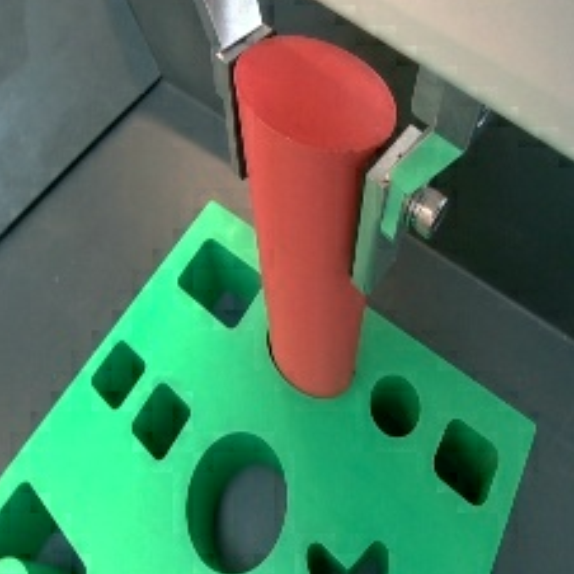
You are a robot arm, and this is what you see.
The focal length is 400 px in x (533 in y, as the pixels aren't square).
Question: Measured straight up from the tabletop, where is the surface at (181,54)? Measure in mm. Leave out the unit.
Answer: 32

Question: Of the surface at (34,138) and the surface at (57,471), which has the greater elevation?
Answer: surface at (57,471)

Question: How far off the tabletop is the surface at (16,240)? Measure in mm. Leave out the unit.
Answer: 0

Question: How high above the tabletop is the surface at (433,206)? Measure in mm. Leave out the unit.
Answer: 171

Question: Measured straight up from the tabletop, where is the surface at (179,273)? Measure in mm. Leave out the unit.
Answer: 49

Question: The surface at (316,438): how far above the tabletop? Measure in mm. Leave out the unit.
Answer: 50

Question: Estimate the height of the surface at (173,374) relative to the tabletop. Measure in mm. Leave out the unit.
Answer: 49

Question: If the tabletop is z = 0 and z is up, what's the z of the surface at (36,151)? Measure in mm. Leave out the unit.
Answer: 20

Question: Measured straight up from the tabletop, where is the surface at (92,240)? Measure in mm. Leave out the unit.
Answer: 0

